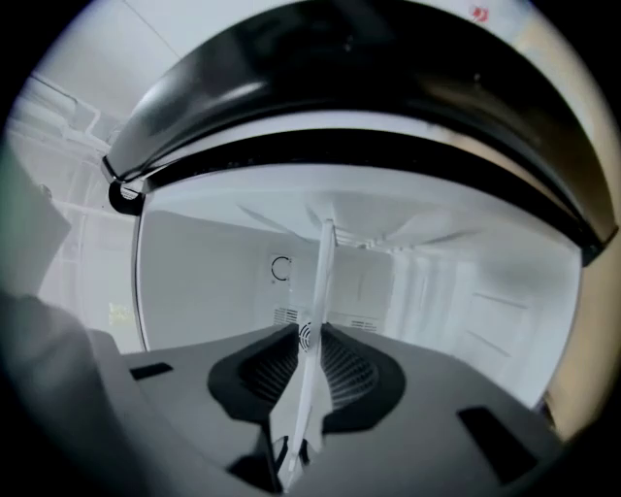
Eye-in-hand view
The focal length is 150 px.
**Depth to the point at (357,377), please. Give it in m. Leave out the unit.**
0.061

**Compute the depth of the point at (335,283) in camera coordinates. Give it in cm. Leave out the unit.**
23.0

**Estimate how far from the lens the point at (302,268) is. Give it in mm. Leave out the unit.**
235

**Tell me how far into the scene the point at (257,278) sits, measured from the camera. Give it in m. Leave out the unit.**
0.243

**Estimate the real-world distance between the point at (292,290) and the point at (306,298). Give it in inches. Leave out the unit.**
1.0

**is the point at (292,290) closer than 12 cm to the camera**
no

